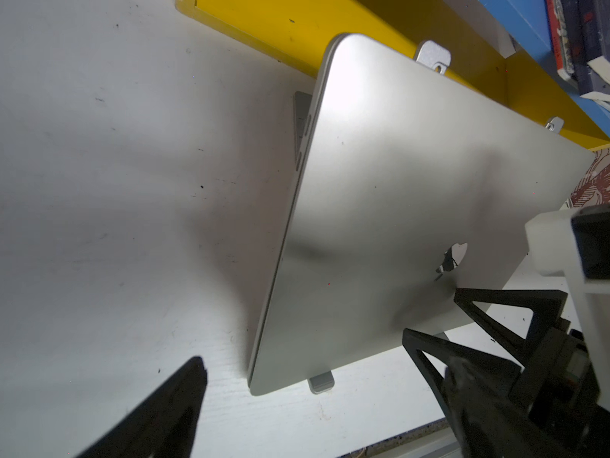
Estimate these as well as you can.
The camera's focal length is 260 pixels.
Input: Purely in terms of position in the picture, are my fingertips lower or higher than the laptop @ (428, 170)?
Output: lower
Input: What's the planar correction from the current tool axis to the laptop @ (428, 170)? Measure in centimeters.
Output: right: 5.5 and up: 4.8
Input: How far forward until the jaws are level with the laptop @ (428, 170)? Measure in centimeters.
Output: 7.7
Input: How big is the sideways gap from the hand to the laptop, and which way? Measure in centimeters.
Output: right: 5.5
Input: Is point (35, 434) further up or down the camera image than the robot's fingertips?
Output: down
